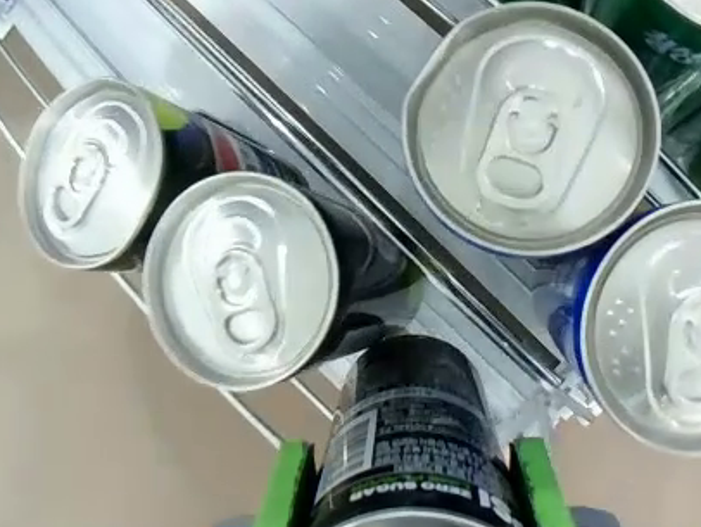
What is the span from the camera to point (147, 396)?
0.293 metres

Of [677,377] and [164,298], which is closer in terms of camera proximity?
[677,377]

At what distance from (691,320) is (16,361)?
32.9cm

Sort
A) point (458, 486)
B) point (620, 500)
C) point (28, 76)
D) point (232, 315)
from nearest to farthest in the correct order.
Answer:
point (458, 486), point (232, 315), point (620, 500), point (28, 76)

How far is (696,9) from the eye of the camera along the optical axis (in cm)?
11.0

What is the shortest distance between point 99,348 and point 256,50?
16.5 centimetres

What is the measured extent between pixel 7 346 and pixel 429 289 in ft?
0.777

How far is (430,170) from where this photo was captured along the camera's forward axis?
0.123 metres

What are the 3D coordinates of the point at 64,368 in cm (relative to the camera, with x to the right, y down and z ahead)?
(-15.3, 5.4, 30.4)

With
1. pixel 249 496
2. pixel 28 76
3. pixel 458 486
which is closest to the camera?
pixel 458 486

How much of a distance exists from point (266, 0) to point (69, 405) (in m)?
0.228

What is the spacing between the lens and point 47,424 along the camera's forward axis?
0.308m

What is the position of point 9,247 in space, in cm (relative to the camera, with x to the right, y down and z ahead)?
(-19.1, -0.9, 31.2)

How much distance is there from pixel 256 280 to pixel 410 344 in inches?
2.44

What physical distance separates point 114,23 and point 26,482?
0.850 ft

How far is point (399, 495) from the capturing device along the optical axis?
10.5 centimetres

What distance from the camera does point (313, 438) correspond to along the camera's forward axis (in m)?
0.274

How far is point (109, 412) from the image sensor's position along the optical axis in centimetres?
29.8

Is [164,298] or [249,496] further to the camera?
[249,496]

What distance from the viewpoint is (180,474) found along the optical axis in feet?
0.952

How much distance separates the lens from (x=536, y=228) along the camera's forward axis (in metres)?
0.118

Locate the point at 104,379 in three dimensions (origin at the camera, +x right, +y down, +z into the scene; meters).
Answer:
(-0.127, 0.058, 0.298)

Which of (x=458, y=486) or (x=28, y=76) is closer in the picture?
(x=458, y=486)
